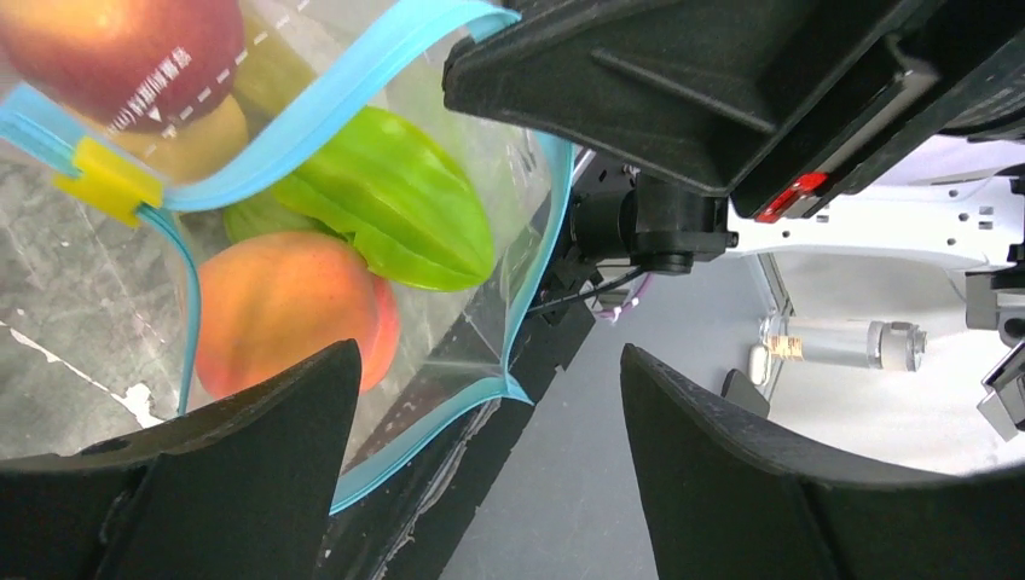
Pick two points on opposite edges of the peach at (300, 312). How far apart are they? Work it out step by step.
True size ≈ 6.8 cm
Opposite edges: (201, 317), (397, 309)
Size in pixels = sqrt((397 - 201)^2 + (317 - 309)^2) = 196 px
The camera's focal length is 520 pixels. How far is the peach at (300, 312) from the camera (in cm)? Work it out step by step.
Distance = focal length * true size / size in pixels = 520 * 6.8 / 196 = 18.0 cm
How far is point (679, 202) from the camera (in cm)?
39.1
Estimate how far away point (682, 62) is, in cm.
12.1
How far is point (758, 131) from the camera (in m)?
0.126
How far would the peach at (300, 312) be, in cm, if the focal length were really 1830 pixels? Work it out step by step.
Distance = focal length * true size / size in pixels = 1830 * 6.8 / 196 = 63.5 cm
